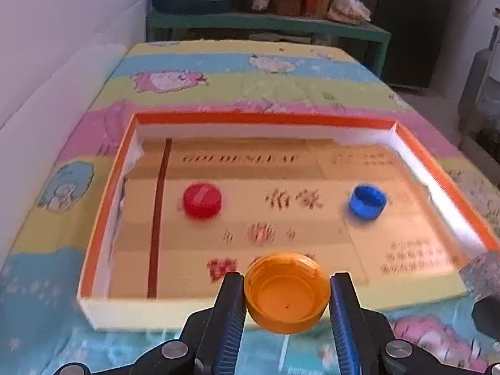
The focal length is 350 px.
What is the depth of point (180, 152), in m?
0.34
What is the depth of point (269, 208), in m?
0.28
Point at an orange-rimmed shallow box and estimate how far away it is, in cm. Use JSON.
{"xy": [285, 176], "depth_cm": 32.2}
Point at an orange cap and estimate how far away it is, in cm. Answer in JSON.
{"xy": [288, 288], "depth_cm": 12.3}
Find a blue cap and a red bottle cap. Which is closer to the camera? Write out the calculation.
Blue cap: pixel (367, 201), depth ≈ 30.4 cm
Red bottle cap: pixel (203, 196), depth ≈ 26.3 cm
Compare the depths: 26.3 < 30.4
Answer: red bottle cap
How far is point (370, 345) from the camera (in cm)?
8.2
